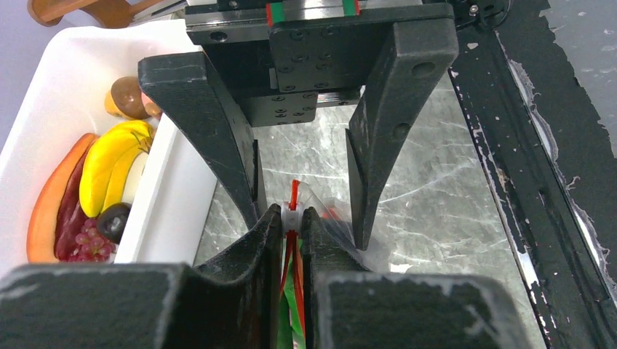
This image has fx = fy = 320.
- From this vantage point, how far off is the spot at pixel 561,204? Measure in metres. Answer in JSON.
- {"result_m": 0.313}
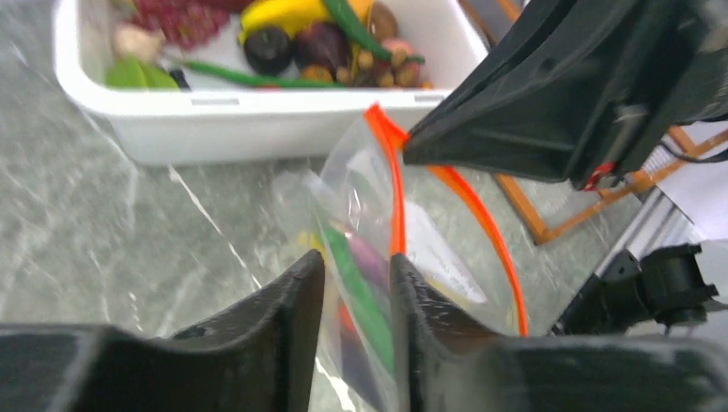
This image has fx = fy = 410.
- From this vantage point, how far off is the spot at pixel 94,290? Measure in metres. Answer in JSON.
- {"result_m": 0.375}
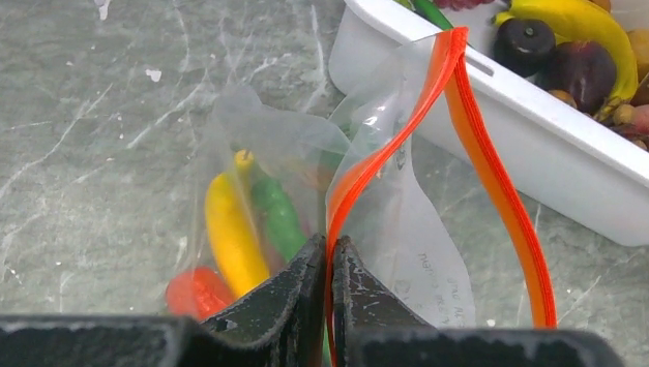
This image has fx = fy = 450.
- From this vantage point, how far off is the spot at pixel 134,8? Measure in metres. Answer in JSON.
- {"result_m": 0.400}
